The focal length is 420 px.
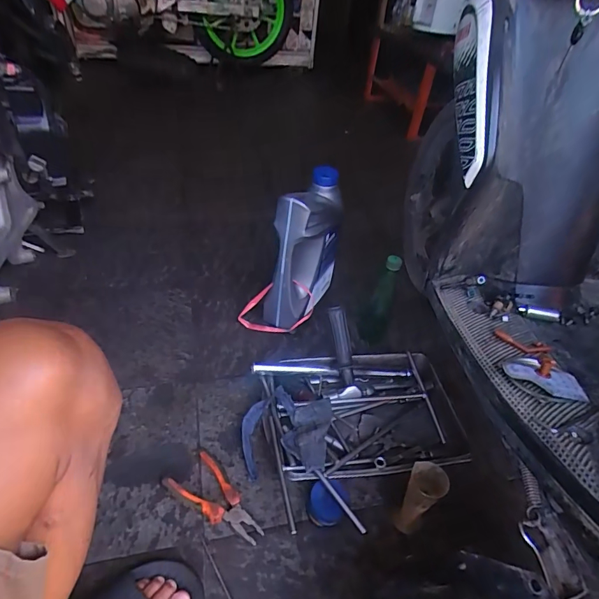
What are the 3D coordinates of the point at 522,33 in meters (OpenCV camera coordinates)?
(0.297, -0.354, 0.558)

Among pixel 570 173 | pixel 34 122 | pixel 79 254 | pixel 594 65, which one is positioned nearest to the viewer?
pixel 594 65

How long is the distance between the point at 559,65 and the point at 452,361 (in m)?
0.56

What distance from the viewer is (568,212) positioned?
633 mm

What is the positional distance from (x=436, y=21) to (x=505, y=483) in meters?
2.18

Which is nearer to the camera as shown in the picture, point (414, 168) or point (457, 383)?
point (457, 383)

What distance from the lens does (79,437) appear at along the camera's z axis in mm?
323

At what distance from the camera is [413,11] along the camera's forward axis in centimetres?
210.2

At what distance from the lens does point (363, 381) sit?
2.714ft

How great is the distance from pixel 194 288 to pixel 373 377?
1.649 ft

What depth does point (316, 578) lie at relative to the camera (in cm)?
59.0

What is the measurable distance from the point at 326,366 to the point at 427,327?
305 mm

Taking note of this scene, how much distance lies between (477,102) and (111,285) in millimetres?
851

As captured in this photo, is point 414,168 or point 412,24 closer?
point 414,168

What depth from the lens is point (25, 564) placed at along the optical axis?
0.29 meters

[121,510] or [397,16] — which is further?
[397,16]

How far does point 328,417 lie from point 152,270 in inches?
25.34

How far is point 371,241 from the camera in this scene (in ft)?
3.69

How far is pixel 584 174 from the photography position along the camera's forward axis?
0.60m

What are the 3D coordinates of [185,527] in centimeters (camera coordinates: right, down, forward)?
(-17.0, 33.9, 62.3)

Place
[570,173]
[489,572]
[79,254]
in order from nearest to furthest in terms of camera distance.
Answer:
[489,572], [570,173], [79,254]

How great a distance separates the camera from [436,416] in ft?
2.58

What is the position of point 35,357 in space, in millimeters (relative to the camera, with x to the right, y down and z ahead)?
(-189, 42, 300)
